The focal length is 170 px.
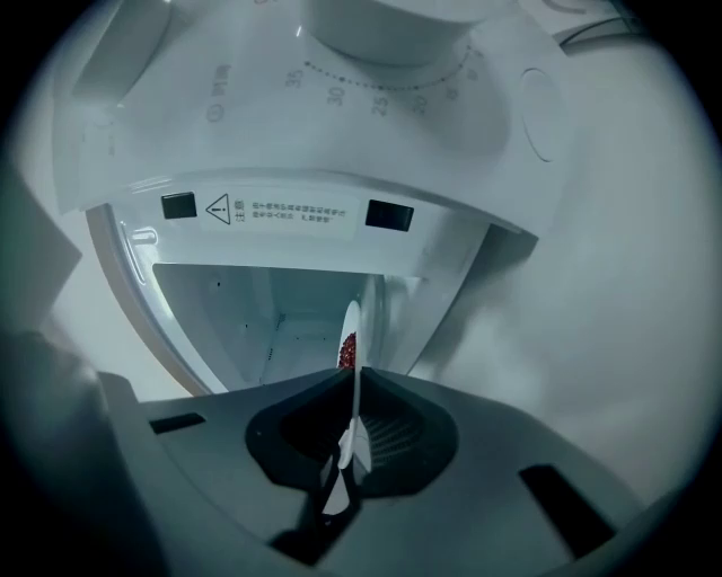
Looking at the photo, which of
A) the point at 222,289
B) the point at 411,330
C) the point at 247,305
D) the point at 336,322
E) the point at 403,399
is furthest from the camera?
the point at 336,322

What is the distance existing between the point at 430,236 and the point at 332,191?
53 millimetres

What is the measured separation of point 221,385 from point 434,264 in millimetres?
239

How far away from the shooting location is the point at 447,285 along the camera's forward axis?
10.6 centimetres

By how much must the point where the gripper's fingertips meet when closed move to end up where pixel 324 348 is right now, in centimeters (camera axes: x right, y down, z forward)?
(-7.5, 8.8, 26.3)

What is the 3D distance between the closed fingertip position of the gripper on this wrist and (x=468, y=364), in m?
0.091

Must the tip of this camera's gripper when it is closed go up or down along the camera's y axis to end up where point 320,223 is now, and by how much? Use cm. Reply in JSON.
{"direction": "up", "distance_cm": 8.0}

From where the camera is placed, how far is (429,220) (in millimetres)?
76

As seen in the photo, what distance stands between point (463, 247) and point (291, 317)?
0.400 meters

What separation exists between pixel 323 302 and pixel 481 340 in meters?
0.350

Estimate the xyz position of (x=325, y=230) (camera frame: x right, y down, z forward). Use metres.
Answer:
(-0.015, -0.025, 0.072)

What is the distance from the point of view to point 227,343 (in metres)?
0.174

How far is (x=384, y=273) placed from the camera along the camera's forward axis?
9.2 centimetres

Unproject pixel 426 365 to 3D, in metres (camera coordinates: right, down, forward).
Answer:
(0.071, 0.083, 0.164)

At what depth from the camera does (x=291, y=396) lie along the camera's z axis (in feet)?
0.207

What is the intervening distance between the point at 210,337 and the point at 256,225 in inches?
5.95

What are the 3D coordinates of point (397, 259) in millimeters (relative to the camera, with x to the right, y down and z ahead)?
(20, -14, 88)

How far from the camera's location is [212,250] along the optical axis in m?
0.064

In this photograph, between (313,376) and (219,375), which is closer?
(313,376)

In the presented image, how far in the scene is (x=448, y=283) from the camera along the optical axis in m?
0.105

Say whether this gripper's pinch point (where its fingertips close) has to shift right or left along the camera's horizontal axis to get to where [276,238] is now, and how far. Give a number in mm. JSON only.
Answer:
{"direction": "left", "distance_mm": 30}

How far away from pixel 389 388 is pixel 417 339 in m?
0.073

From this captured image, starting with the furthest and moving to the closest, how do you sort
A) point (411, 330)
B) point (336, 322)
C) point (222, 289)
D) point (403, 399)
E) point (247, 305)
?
point (336, 322) → point (247, 305) → point (222, 289) → point (411, 330) → point (403, 399)

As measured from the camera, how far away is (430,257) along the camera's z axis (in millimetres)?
91

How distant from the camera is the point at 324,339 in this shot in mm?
390

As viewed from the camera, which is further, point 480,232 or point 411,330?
point 411,330
